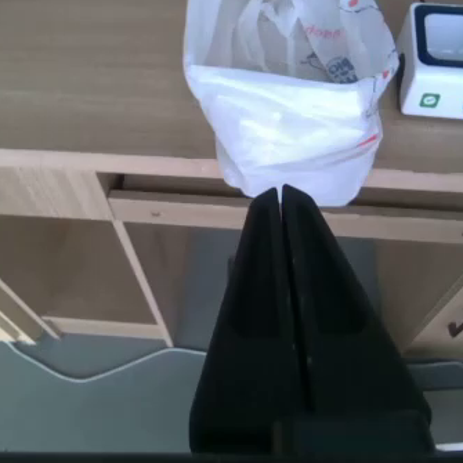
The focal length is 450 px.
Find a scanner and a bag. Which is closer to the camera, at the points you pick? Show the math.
Scanner: pixel (456, 60), depth ~ 43.2 cm
Bag: pixel (285, 90), depth ~ 34.6 cm
Compare the depths: 34.6 < 43.2
Closer to the camera: bag
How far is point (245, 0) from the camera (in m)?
0.53
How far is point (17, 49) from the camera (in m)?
0.53
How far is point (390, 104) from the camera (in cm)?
48.4
